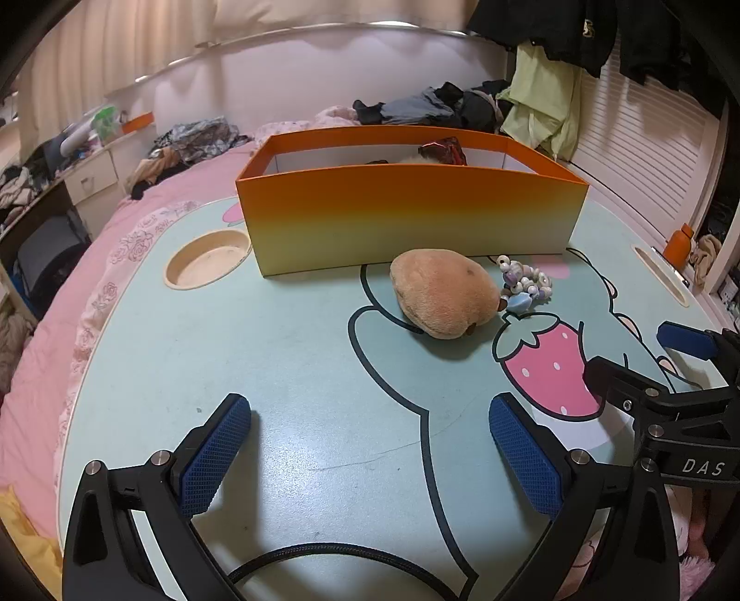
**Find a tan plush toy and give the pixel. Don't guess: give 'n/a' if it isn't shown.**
444,291

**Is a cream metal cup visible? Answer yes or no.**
no

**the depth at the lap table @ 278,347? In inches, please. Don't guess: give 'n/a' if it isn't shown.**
5.0 in

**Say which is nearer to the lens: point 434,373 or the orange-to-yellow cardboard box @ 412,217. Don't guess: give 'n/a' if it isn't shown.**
point 434,373

